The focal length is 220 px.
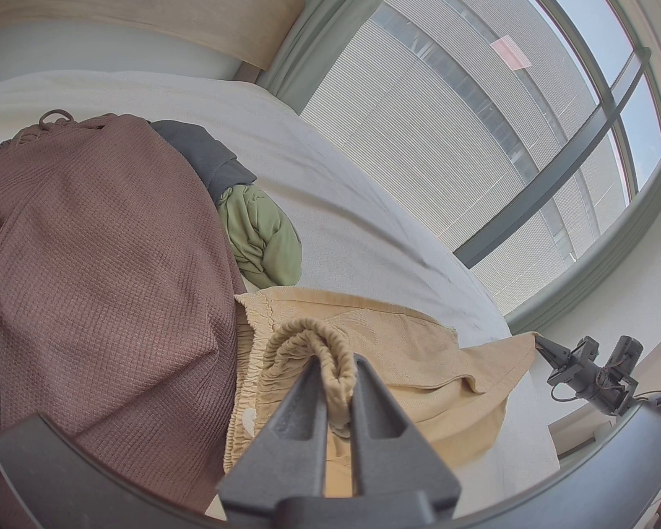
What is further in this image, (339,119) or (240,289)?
(339,119)

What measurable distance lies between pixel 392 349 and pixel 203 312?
0.21 m

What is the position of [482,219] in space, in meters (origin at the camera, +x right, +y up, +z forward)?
(0.985, 0.275, 1.206)

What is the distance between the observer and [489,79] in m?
0.72

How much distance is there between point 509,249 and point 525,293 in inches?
19.49

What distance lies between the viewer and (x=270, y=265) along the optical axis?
0.21 meters

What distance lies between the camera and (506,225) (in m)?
1.10

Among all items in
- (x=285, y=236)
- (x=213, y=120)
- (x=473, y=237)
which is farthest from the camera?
(x=473, y=237)

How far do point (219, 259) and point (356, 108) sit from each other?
113.2 centimetres

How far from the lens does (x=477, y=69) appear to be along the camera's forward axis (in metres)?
0.71

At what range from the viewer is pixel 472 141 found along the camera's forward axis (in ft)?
3.08

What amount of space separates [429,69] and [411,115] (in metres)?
0.27

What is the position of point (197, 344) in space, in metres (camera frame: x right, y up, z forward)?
(-0.078, -0.048, 0.114)

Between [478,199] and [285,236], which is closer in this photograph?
[285,236]

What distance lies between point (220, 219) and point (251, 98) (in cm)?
67.6

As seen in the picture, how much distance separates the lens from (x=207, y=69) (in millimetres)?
543

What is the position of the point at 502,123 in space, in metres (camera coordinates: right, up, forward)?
(0.957, 0.754, 0.847)

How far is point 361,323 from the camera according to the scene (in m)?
0.25

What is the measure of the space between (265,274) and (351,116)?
43.12 inches

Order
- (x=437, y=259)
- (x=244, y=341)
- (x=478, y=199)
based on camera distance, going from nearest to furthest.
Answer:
(x=244, y=341) → (x=437, y=259) → (x=478, y=199)

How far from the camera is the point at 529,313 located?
50.92 inches

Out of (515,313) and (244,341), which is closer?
(244,341)

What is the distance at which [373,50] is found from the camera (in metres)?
0.75
